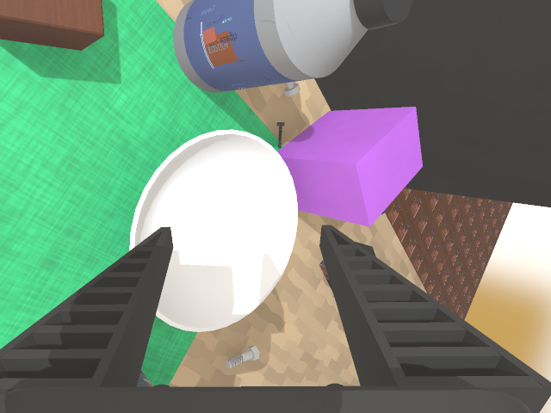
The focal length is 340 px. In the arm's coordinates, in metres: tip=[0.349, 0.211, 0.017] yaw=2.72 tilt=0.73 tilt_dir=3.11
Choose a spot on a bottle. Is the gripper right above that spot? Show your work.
Bottle: pixel (273, 39)
Where the gripper would land, going straight down: (147, 199)
Offset right in the image ~ 0.042 m
Offset up in the image ~ 0.091 m
Image right, in the arm's axes = (cos(yaw), sin(yaw)) = (cos(2.72), sin(2.72)) = (-0.912, 0.409)
Image up, in the arm's axes = (-sin(yaw), cos(yaw)) = (-0.409, -0.912)
Move = offset right * image right + offset up * image up = 0.042 * (-0.912, 0.409) + 0.091 * (-0.409, -0.912) = (-0.076, -0.066) m
Goal = tip + move = (0.349, 0.211) + (-0.076, -0.066) = (0.273, 0.145) m
Distance to move = sqrt((-0.076)**2 + (-0.066)**2) = 0.101 m
Lined up (within 0.02 m)? 0.101 >= 0.02, so no
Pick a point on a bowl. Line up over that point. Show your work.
Bowl: pixel (219, 227)
Where the gripper would land, going straight down: (147, 199)
Offset right in the image ~ 0.070 m
Offset up in the image ~ -0.037 m
Image right, in the arm's axes = (cos(yaw), sin(yaw)) = (cos(2.72), sin(2.72)) = (-0.912, 0.409)
Image up, in the arm's axes = (-sin(yaw), cos(yaw)) = (-0.409, -0.912)
Move = offset right * image right + offset up * image up = 0.070 * (-0.912, 0.409) + (-0.037) * (-0.409, -0.912) = (-0.049, 0.062) m
Goal = tip + move = (0.349, 0.211) + (-0.049, 0.062) = (0.300, 0.273) m
Distance to move = sqrt((-0.049)**2 + 0.062**2) = 0.079 m
Lined up already (within 0.02 m)? 0.079 >= 0.02, so no
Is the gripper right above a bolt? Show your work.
Bolt: pixel (280, 132)
Where the gripper would land, going straight down: (147, 199)
Offset right in the image ~ 0.143 m
Offset up in the image ~ 0.040 m
Image right, in the arm's axes = (cos(yaw), sin(yaw)) = (cos(2.72), sin(2.72)) = (-0.912, 0.409)
Image up, in the arm's axes = (-sin(yaw), cos(yaw)) = (-0.409, -0.912)
Move = offset right * image right + offset up * image up = 0.143 * (-0.912, 0.409) + 0.040 * (-0.409, -0.912) = (-0.147, 0.022) m
Goal = tip + move = (0.349, 0.211) + (-0.147, 0.022) = (0.202, 0.233) m
Distance to move = sqrt((-0.147)**2 + 0.022**2) = 0.149 m
Lined up (within 0.02 m)? 0.149 >= 0.02, so no
